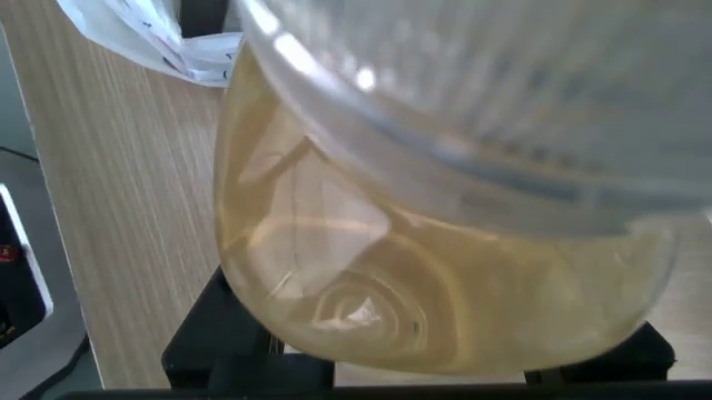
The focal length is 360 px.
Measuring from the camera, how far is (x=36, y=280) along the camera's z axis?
0.726m

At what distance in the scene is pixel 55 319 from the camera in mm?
724

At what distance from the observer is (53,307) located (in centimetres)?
72.7
